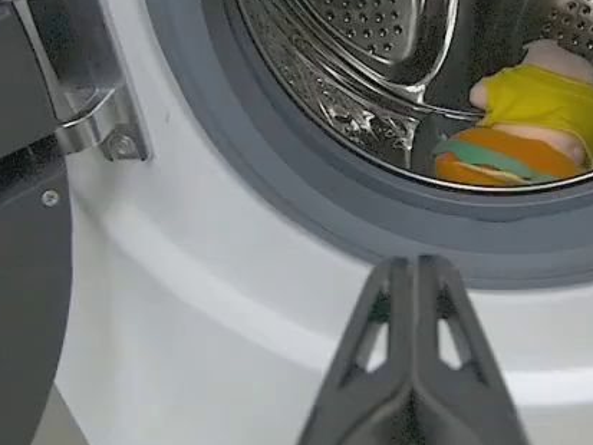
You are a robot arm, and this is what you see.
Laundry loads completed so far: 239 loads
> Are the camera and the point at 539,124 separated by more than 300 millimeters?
Yes.
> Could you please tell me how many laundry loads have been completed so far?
So far, 239 loads have been completed.
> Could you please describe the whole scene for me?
A white front-loading washing machine stands with its door open, showing a shiny metal drum with small holes and a grey rim. Inside the drum are soft-looking, colourful items in yellow, orange, green and pale pink. A dark grey gripper points toward the machine from the bottom of the view.
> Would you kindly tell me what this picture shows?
It shows a gripper in front of an open washing machine with some colourful, soft-looking items inside the drum.
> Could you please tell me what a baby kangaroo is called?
A joey.
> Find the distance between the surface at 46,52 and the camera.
373 millimeters.
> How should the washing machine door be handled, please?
Please swing it gently on its hinge and avoid forcing or leaning on it.
